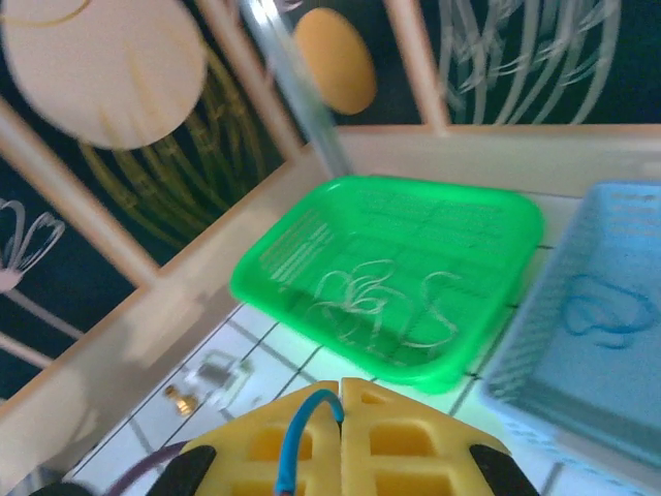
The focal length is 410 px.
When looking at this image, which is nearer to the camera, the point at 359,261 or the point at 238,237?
the point at 359,261

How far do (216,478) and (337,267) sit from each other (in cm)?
59.5

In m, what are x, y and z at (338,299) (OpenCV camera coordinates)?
(0.012, 0.068, 0.594)

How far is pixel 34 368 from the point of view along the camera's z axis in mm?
583

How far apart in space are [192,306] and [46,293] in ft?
0.72

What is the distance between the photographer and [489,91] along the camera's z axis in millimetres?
528

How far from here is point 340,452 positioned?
2.44 inches

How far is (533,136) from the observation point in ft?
1.74

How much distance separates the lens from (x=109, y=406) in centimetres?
66.4

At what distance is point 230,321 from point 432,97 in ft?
1.54

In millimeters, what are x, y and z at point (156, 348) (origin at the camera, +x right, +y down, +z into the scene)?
(-298, 165, 696)

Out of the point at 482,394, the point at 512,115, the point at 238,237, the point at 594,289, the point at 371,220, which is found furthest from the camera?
the point at 238,237

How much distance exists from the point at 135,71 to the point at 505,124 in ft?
1.73

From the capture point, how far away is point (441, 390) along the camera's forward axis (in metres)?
0.42

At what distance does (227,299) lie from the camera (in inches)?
30.18

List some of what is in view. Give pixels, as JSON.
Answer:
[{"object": "cable", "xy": [292, 438]}]

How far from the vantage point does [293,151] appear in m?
0.79

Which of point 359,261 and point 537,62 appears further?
point 359,261
